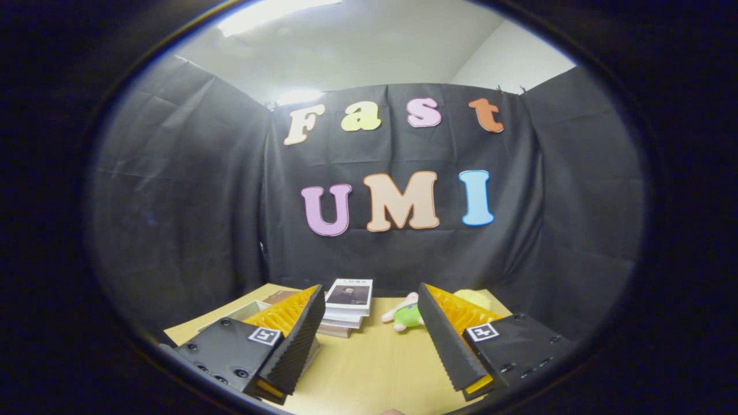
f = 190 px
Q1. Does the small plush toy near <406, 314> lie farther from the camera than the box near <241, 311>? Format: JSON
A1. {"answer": true}

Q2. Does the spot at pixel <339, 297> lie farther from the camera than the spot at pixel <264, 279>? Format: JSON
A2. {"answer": false}

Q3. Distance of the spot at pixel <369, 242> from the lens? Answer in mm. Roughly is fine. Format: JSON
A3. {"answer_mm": 995}

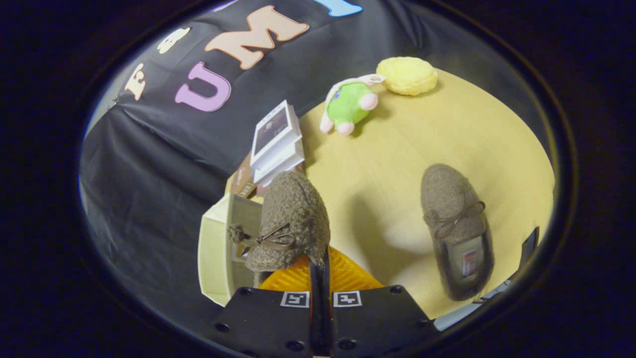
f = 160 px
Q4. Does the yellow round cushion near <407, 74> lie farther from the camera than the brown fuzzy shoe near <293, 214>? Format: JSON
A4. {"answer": true}

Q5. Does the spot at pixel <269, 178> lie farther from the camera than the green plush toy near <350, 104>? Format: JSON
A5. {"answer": true}

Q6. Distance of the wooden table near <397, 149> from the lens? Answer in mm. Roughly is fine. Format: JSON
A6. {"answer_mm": 309}

